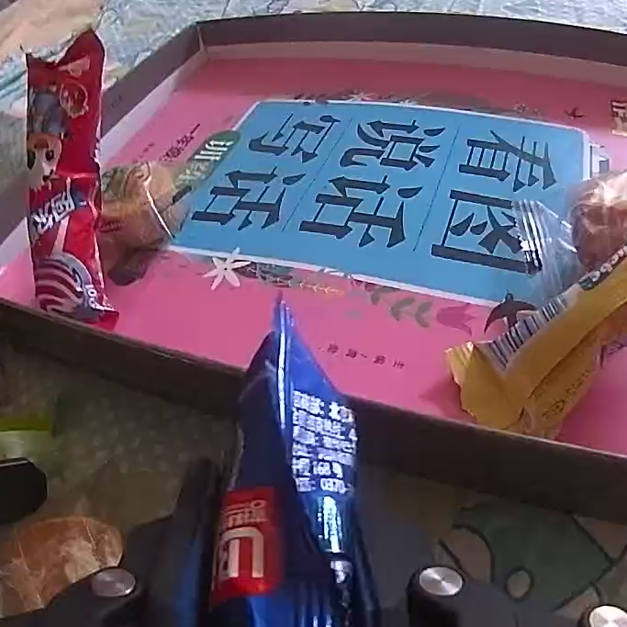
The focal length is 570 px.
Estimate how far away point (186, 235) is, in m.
0.225
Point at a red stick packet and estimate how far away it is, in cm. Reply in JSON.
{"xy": [63, 91], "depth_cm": 17.6}
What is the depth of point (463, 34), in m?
0.254
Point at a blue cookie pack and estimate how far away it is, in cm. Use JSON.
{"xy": [283, 604], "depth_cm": 8.2}
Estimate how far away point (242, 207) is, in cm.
22.7
